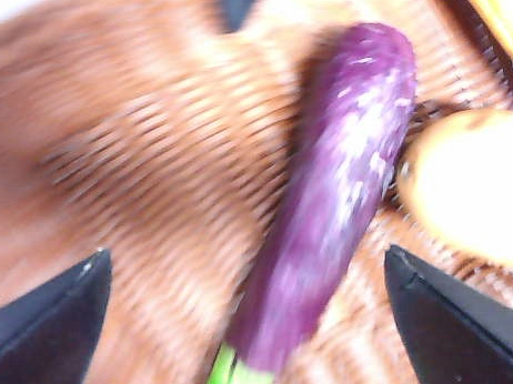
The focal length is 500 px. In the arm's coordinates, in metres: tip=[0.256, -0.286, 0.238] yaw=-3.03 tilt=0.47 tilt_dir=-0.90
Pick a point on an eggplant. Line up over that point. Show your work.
Eggplant: pixel (335, 193)
Spot straight below the gripper: (285, 240)
Offset right in the image ~ 0.019 m
Offset up in the image ~ 0.016 m
Image right, in the arm's axes = (cos(yaw), sin(yaw)) = (cos(-3.03), sin(-3.03)) = (-0.994, -0.111)
Image up, in the arm's axes = (-sin(yaw), cos(yaw)) = (0.111, -0.994)
Move = offset right * image right + offset up * image up = 0.019 * (-0.994, -0.111) + 0.016 * (0.111, -0.994) = (-0.017, -0.018) m
New position = tip + move = (0.256, -0.286) + (-0.017, -0.018) = (0.239, -0.304) m
Length of the move = sqrt((-0.017)**2 + (-0.018)**2) = 0.025 m
Lined up already (within 0.02 m)? 0.025 >= 0.02, so no
